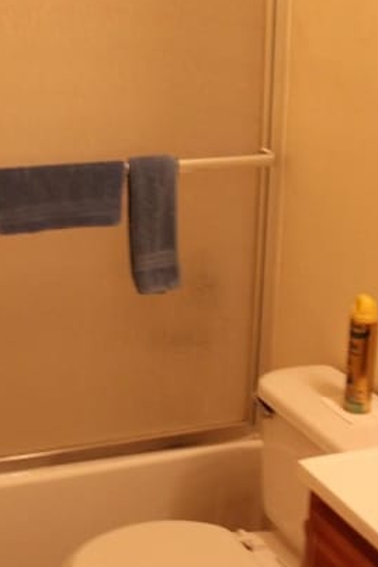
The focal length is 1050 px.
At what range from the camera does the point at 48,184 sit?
2.20 meters

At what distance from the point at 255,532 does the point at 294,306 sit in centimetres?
50

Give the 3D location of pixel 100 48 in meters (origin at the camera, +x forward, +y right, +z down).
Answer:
(2.20, -0.19, -0.50)

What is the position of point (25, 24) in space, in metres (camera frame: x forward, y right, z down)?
(2.12, -0.34, -0.54)

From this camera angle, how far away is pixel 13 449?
2400 millimetres

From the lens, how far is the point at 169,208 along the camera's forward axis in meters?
2.32

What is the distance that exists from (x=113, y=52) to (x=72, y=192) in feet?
1.04

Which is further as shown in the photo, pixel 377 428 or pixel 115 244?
pixel 115 244

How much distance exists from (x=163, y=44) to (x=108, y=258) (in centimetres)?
50

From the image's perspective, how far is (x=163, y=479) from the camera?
2.54 metres

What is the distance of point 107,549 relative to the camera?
201 cm

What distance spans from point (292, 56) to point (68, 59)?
523 millimetres

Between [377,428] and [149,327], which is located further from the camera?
[149,327]

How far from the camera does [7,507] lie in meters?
2.38

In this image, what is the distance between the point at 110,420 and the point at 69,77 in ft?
2.66

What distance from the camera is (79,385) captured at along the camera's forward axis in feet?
7.99

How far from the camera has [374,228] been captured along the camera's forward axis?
2.14 meters

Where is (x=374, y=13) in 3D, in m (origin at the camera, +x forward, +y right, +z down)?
(2.06, 0.37, -0.53)

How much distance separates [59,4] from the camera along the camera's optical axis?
2.14 m

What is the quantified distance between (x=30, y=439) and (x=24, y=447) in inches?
0.8
